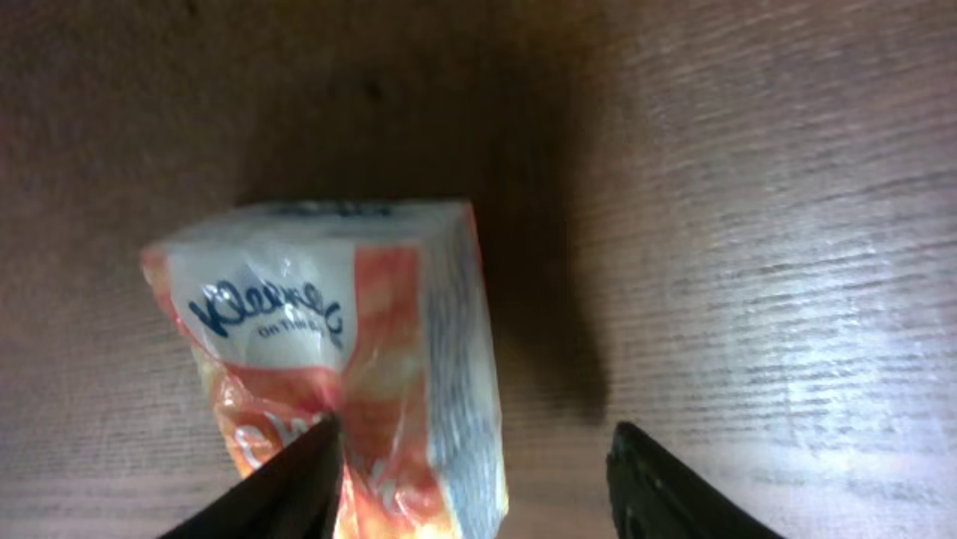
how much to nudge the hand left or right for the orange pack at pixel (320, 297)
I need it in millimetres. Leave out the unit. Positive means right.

-23

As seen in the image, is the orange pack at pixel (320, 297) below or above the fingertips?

above

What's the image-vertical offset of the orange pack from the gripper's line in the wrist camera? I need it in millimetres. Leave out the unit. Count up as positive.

36

